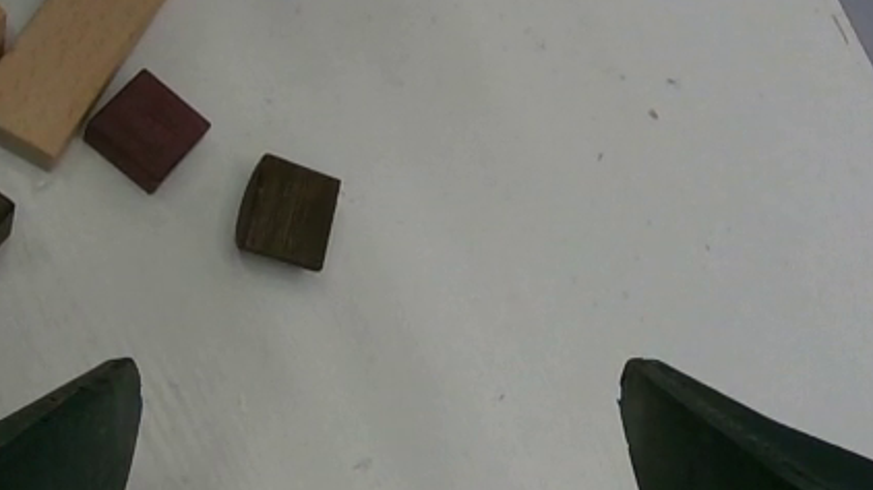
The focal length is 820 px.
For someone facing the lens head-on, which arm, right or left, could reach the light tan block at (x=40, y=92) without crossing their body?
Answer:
right
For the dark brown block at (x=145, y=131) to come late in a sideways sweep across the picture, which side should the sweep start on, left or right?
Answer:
right
